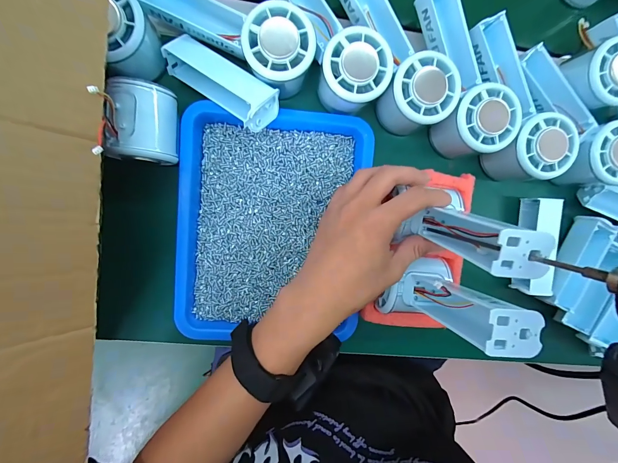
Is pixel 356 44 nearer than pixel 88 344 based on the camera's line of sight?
No

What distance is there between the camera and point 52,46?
0.167m

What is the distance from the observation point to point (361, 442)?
287 mm

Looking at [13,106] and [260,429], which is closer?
[13,106]

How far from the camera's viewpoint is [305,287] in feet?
0.747

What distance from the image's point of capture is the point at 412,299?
0.814 ft

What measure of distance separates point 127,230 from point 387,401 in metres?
0.344

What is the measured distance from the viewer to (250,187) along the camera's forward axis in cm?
28.7

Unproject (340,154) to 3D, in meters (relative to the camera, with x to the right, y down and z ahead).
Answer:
(0.031, -0.075, 0.289)

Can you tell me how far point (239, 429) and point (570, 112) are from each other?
422 mm

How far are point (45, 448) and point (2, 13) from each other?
250 mm

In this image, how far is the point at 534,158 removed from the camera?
0.861ft

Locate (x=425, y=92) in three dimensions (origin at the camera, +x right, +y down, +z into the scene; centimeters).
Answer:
(9.6, -11.5, 24.4)

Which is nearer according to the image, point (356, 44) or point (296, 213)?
point (356, 44)

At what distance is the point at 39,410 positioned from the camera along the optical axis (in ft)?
0.600

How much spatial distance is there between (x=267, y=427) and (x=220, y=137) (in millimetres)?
278

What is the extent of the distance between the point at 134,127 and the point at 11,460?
8.88 inches

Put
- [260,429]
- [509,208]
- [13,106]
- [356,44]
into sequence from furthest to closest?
[509,208] > [260,429] > [356,44] > [13,106]

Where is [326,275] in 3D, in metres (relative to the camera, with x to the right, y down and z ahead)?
(0.013, 0.032, 0.217)

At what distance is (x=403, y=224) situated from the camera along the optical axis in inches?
9.66

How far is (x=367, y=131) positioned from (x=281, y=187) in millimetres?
97

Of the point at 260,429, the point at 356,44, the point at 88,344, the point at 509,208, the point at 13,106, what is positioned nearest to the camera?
the point at 13,106

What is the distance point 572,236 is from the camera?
1.065 feet
